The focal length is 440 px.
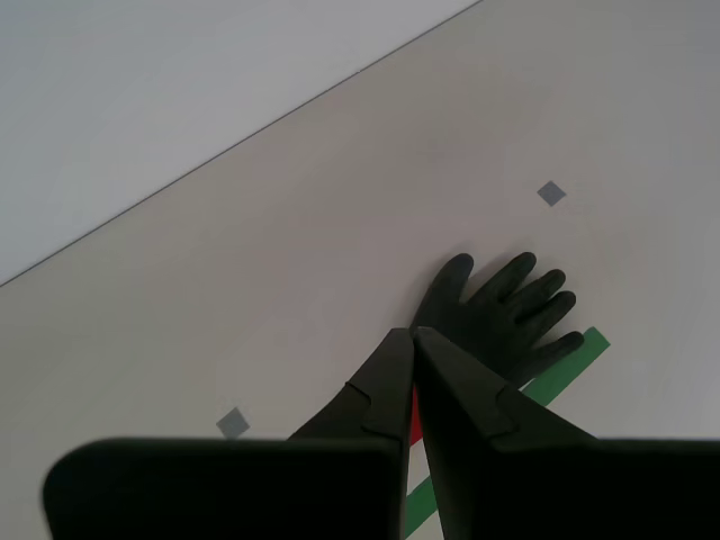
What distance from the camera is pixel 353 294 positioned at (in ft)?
1.575

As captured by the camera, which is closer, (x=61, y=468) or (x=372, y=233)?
(x=61, y=468)

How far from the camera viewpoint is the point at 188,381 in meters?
0.452

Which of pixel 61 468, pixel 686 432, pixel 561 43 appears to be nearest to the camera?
pixel 61 468

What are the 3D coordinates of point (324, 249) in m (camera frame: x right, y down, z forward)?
(-0.042, -0.025, 0.497)

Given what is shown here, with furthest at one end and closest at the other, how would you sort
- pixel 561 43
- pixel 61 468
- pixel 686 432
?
1. pixel 561 43
2. pixel 686 432
3. pixel 61 468

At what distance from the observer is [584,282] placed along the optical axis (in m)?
0.481

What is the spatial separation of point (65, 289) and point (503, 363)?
48.0cm

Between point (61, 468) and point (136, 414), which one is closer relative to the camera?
point (61, 468)

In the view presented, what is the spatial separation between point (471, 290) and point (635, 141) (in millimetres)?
293

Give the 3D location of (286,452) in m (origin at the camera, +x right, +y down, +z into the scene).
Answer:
(-0.006, 0.014, 0.033)

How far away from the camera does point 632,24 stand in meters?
0.604

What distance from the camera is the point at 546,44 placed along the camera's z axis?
0.593 m

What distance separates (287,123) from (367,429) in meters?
0.547

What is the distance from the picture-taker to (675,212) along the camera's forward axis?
1.666 feet

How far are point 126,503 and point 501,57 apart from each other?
66.3 centimetres

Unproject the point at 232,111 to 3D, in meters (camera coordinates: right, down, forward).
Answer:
(-0.148, -0.183, 0.503)

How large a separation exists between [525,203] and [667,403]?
0.835 feet

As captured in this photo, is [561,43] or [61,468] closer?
[61,468]

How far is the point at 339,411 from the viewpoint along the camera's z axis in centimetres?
6.3

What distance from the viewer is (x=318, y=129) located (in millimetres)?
550

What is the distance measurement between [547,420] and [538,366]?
40.9cm

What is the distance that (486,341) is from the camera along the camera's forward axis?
0.436 metres
